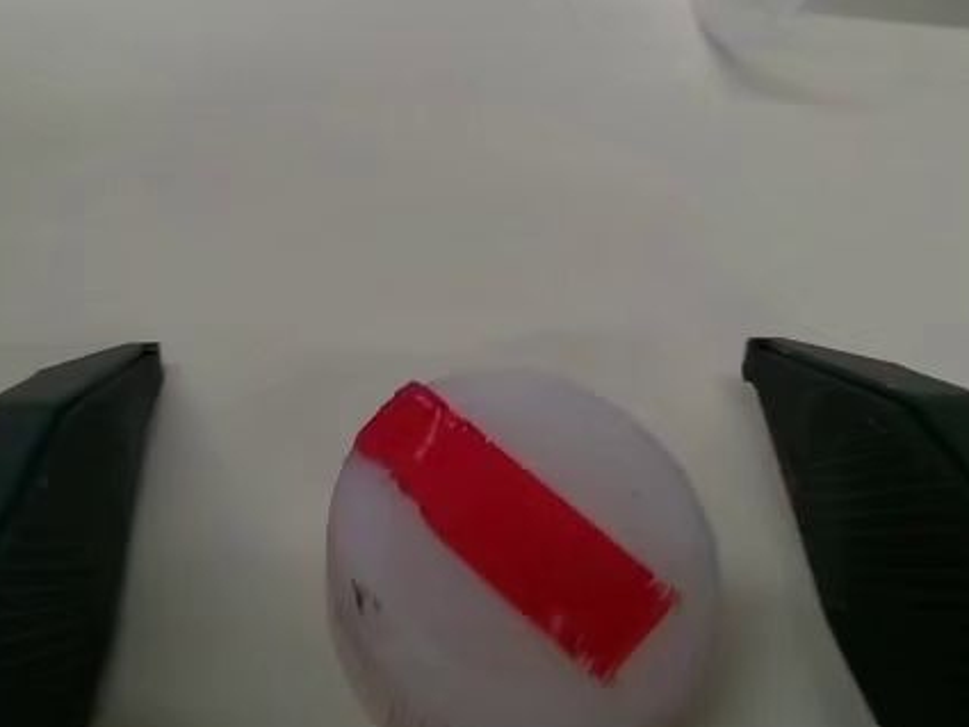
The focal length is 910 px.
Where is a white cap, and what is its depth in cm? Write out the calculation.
Position in the image: (523, 584)
Opposite edges: (329, 590), (717, 590)
Apparent span = 717 - 329 = 388 px
Actual span ≈ 3.4 cm
Distance = focal length * actual span / apparent span = 910 * 3.4 / 388 = 8.0 cm
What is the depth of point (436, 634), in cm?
7.9
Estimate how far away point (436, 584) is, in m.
0.080
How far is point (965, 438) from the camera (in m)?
0.069
